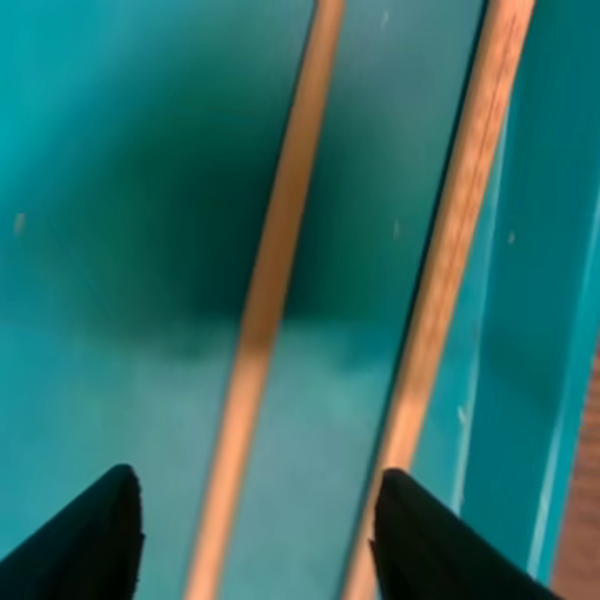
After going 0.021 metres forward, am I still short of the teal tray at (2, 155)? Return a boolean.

true

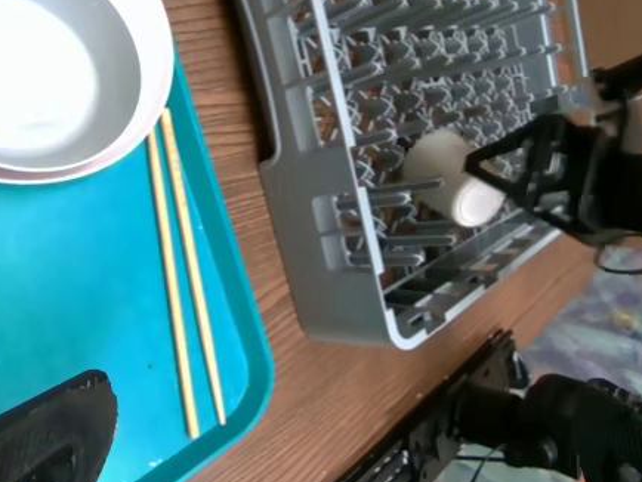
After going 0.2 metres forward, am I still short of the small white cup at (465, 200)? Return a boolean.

true

